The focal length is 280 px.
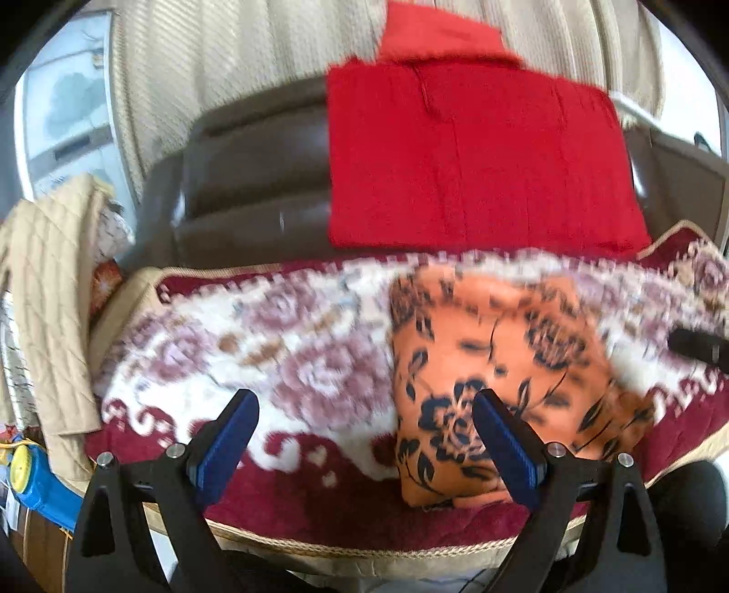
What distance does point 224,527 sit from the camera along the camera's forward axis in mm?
188

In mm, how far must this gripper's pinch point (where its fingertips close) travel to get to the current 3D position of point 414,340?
107

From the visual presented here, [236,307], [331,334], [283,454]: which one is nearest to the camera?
[283,454]

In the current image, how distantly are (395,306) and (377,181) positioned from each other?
1.257 ft

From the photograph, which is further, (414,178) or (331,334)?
(414,178)

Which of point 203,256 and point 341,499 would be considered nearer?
point 341,499

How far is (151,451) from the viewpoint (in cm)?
24.5

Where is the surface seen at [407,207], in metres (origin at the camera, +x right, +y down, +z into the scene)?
(0.093, -0.223, 0.554)

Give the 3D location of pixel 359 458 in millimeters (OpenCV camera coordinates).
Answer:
(-3, 129, 225)

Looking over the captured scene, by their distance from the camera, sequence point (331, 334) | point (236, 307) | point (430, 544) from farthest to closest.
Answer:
point (236, 307) > point (331, 334) > point (430, 544)

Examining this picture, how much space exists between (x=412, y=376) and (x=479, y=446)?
0.244 ft

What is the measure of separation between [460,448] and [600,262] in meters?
0.557

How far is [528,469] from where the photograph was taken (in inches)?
2.44

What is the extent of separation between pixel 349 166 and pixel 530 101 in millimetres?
499

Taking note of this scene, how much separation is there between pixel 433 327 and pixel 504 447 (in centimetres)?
15.6

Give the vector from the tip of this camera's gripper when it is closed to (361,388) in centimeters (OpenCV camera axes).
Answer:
(-0.1, 4.3, 15.3)

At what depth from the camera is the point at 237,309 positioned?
45.7 centimetres

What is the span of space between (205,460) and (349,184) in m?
0.590

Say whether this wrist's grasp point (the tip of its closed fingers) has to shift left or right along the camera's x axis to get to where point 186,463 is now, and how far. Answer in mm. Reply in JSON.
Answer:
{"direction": "left", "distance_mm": 52}

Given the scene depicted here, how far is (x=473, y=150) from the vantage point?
0.509 meters

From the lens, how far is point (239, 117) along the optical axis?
60.6 centimetres

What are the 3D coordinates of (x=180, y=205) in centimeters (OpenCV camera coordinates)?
(-57.9, -34.2, 70.2)

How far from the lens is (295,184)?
61.7 cm

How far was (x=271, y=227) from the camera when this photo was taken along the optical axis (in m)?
0.600

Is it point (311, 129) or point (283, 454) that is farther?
point (311, 129)

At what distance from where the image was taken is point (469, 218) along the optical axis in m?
0.540

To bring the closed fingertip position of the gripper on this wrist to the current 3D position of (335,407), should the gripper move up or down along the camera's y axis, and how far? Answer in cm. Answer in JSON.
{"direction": "down", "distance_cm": 6.0}
